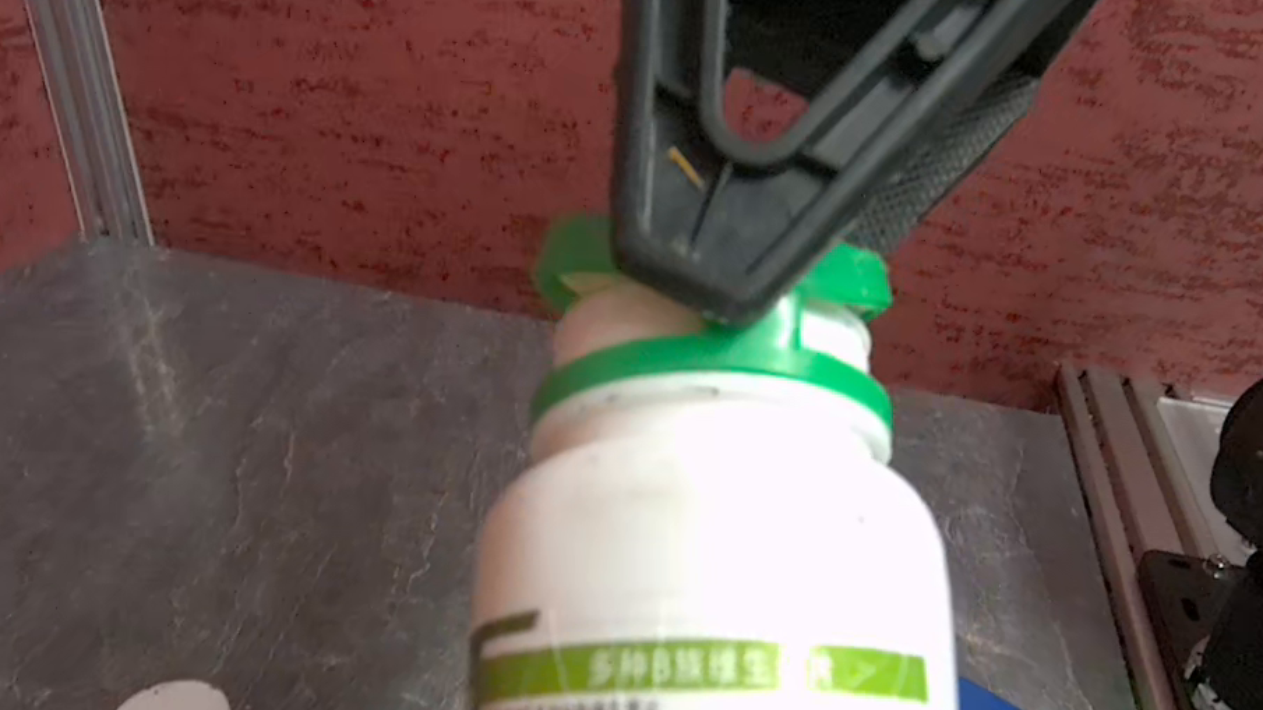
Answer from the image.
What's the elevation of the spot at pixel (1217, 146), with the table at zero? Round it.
roughly 15 cm
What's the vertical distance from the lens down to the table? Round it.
roughly 28 cm
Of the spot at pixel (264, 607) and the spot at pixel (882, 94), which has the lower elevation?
the spot at pixel (264, 607)
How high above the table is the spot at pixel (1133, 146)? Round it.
roughly 15 cm
